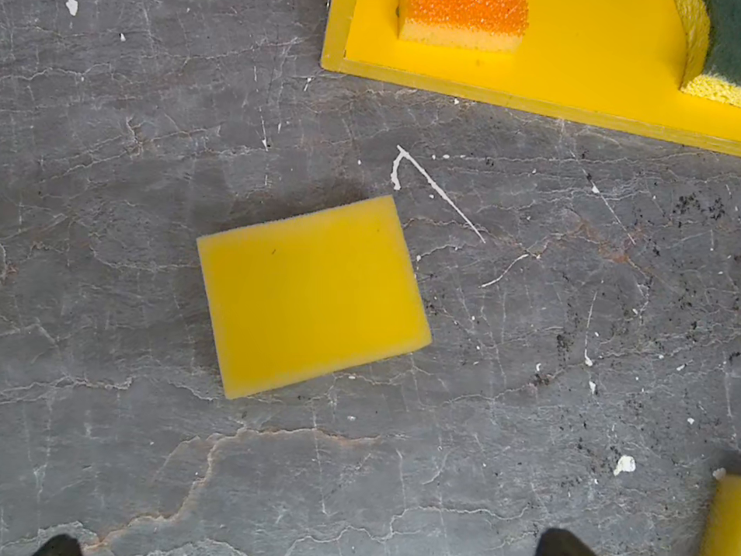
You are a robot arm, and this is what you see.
Suppose an object were set at the exact midpoint of the yellow rectangular foam sponge @ x=309, y=283 and the orange sponge @ x=464, y=4. Would it show up right of the yellow rectangular foam sponge @ x=309, y=283 in the image?
Answer: yes
Reading this image like a line of Arabic text, which would you reach first, the yellow rectangular foam sponge @ x=309, y=283 or the orange sponge @ x=464, y=4?
Answer: the orange sponge
